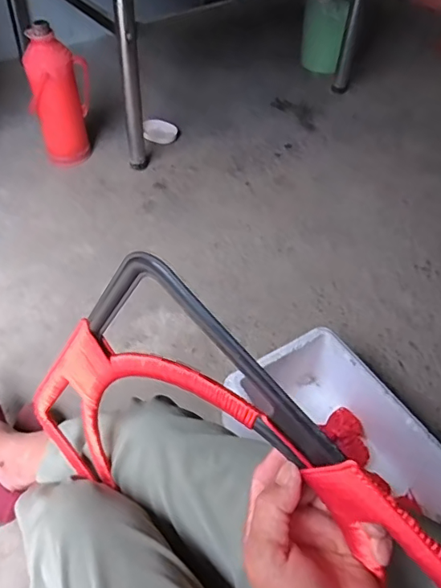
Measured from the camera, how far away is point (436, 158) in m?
1.571

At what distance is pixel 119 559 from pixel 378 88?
180.6 centimetres

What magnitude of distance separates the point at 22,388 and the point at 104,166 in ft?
2.535

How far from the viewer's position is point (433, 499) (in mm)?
799

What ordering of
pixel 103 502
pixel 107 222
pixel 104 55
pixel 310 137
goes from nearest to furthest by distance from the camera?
pixel 103 502 → pixel 107 222 → pixel 310 137 → pixel 104 55

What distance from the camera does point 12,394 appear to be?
0.940 metres

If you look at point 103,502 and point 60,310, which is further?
point 60,310

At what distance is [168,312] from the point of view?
1.100 m

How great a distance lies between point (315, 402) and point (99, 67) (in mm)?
2081

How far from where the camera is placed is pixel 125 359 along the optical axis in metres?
0.358

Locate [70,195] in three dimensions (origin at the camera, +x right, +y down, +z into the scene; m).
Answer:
(-0.429, -0.282, 1.377)

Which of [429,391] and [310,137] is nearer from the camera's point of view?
[429,391]

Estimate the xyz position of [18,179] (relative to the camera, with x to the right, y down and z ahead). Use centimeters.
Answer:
(-59.1, -33.3, 139.8)

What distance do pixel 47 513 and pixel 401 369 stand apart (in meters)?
0.805

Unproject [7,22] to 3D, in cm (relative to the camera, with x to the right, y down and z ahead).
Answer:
(-81.6, -104.1, 181.5)

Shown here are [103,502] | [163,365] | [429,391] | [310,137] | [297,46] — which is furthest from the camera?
[297,46]

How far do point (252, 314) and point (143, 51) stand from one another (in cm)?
110.0

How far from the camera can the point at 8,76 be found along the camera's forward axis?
6.308 ft

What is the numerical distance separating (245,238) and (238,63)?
101.4 centimetres

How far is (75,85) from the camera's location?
132.2 centimetres

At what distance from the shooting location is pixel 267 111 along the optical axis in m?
1.746

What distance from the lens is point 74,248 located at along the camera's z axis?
48.65 inches

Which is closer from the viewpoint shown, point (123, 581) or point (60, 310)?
point (123, 581)
